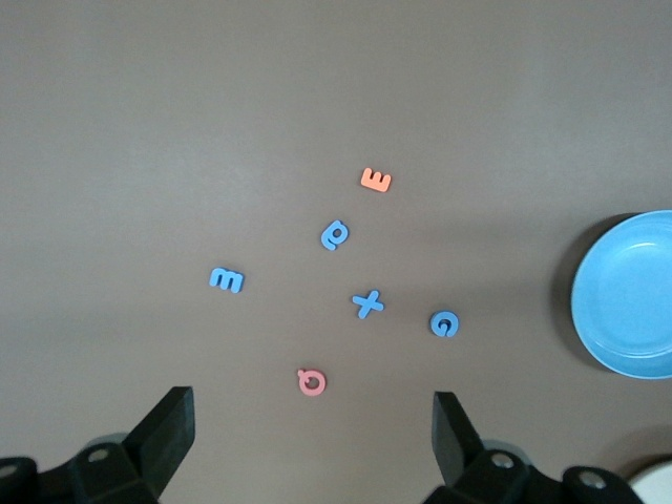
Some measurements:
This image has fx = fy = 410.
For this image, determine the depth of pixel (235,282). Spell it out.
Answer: forty-nine centimetres
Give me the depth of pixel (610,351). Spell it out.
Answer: forty-nine centimetres
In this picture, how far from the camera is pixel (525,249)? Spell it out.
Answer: forty-nine centimetres
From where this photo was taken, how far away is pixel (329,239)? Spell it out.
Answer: forty-eight centimetres
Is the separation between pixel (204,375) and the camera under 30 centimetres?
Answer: nope
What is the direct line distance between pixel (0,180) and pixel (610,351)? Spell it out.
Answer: seventy-six centimetres
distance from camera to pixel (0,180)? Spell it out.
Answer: forty-eight centimetres
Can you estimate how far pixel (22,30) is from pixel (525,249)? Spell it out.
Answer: sixty-four centimetres
